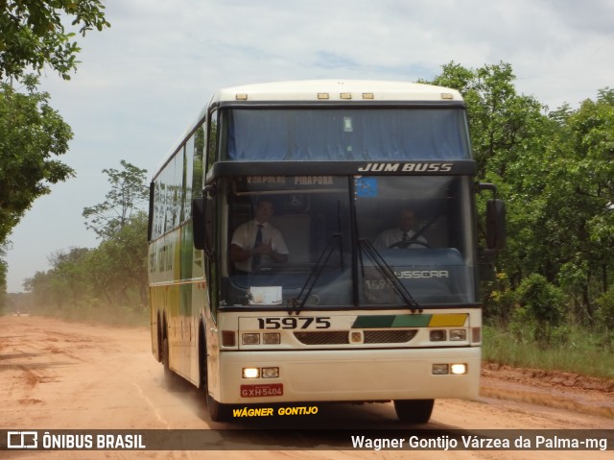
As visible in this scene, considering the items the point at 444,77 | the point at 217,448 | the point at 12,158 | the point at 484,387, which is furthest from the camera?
the point at 444,77

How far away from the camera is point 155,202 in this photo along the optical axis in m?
20.5

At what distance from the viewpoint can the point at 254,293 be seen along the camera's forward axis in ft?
34.2

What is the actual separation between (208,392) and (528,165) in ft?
83.3

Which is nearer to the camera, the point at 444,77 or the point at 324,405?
the point at 324,405

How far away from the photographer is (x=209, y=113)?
11680mm

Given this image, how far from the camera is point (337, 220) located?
1057 cm

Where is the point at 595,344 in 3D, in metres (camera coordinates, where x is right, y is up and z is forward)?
(5.64, -2.23, 21.11)

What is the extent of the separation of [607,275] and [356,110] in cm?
2891

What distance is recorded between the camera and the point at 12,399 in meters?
16.6

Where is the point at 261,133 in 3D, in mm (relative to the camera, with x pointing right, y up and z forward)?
(-458, 964, 10844)

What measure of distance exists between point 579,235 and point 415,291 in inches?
957

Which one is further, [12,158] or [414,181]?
[12,158]

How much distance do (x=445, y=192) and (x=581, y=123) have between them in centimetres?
2127

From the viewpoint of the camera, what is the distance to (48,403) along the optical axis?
1567cm

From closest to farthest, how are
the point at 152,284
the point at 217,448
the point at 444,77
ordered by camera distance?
the point at 217,448 → the point at 152,284 → the point at 444,77

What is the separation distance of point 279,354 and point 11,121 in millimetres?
19998

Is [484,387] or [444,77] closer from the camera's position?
[484,387]

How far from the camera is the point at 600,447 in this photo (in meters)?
10.5

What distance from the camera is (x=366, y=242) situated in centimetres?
1054

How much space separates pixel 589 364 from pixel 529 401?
277 cm

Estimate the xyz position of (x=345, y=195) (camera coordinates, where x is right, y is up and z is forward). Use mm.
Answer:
(383, 341, 10648)

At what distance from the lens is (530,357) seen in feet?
63.9
